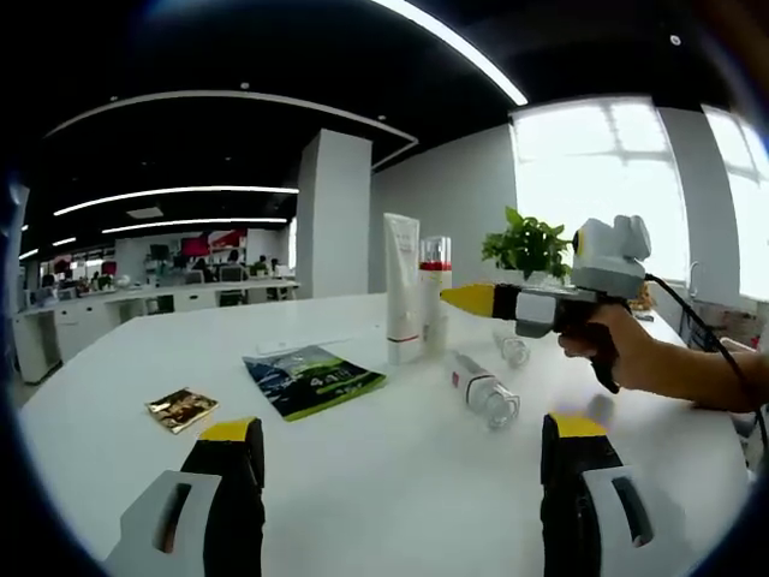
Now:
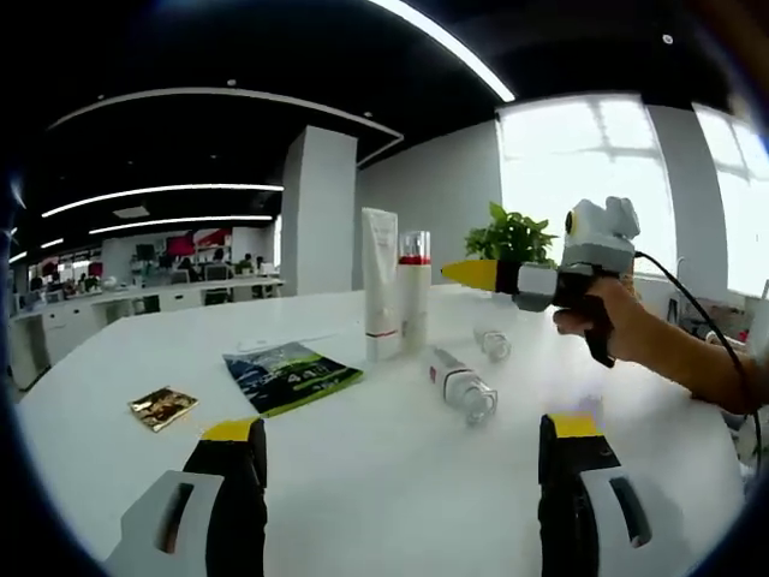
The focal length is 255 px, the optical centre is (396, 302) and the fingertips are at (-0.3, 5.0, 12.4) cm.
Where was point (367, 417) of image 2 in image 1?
[391, 421]
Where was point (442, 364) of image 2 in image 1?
[465, 370]
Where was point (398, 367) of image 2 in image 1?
[420, 370]
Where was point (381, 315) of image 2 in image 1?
[404, 319]
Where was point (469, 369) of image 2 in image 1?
[491, 375]
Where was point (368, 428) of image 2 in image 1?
[392, 431]
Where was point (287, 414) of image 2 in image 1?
[311, 417]
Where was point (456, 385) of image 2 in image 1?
[479, 390]
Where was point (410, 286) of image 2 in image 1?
[431, 291]
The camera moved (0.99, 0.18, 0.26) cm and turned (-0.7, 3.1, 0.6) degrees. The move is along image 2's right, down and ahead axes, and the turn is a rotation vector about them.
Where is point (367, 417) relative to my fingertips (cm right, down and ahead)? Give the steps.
In image 1: (391, 421)
Lens distortion: too large to triangulate
Estimated depth ≈ 19.1 cm
Right of the camera ≈ -2.4 cm
Down from the camera ≈ 9.3 cm
From the fingertips = (right, down, depth) − fingertips = (-2.4, 9.3, 19.1) − (-0.3, 5.0, 12.4) = (-2.1, 4.3, 6.7) cm
Between the fingers? no
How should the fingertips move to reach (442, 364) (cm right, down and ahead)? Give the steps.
In image 1: (465, 370)
Lens distortion: small
Without the rotation = (465, 370) rotated by (0.7, -3.1, -0.6) degrees = (451, 365)
Parallax in x = 451 − 442 = 9 px, too small to triangulate
Estimated depth ≈ 22.8 cm
Right of the camera ≈ 4.3 cm
Down from the camera ≈ 5.7 cm
From the fingertips = (right, down, depth) − fingertips = (4.3, 5.7, 22.8) − (-0.3, 5.0, 12.4) = (4.6, 0.7, 10.4) cm
Between the fingers? no
